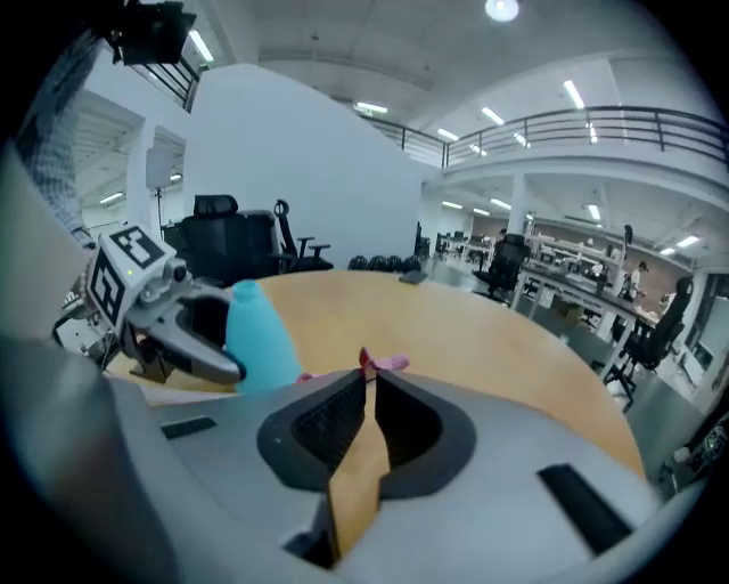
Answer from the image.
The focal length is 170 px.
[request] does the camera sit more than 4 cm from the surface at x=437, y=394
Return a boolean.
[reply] True
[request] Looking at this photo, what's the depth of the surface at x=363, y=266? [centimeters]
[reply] Approximately 295.9 cm.
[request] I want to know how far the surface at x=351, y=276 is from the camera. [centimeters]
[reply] Approximately 67.8 cm.
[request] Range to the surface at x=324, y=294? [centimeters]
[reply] Looks like 49.0 cm.
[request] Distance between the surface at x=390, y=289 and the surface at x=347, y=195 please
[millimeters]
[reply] 2519 mm or so.
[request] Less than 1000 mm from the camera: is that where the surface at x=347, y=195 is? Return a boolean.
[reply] False
